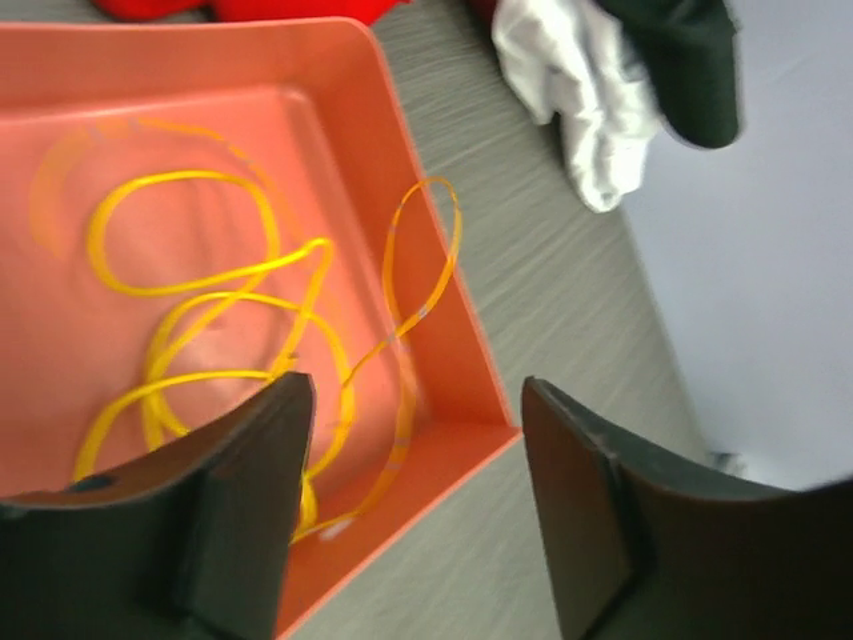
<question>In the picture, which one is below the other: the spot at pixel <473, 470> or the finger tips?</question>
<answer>The spot at pixel <473, 470> appears below the finger tips in the picture.</answer>
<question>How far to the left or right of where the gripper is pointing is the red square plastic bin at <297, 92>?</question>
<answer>That's 59 mm to the left.</answer>
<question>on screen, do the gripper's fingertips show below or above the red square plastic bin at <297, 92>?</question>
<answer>The gripper's fingertips appear below the red square plastic bin at <297, 92> in the 2D image.</answer>
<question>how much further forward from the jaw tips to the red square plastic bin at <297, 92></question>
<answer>About 168 mm.</answer>
